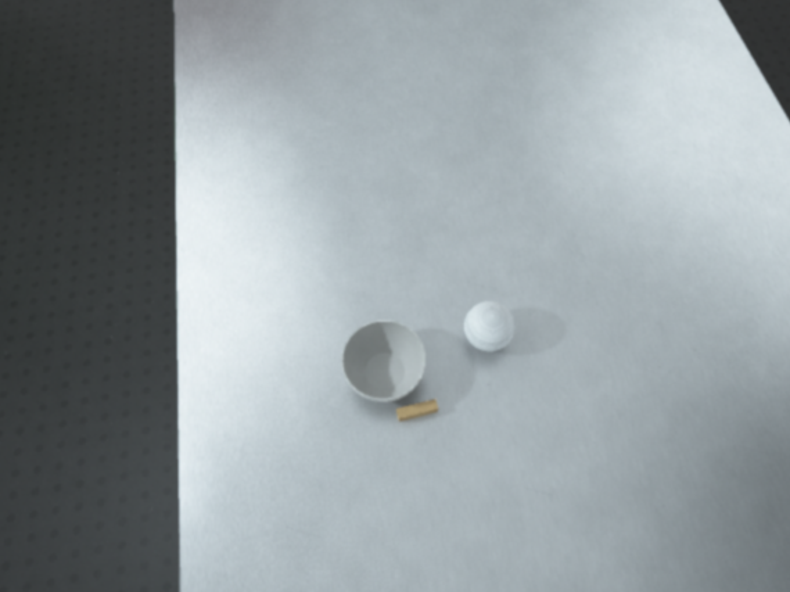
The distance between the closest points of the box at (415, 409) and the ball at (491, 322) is 8.7 cm.
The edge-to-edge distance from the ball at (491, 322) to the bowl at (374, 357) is 6.3 cm.
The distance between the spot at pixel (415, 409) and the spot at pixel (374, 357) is 9.6 cm.
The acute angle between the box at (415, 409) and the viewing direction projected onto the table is 78 degrees.
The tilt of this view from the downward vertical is 26 degrees.
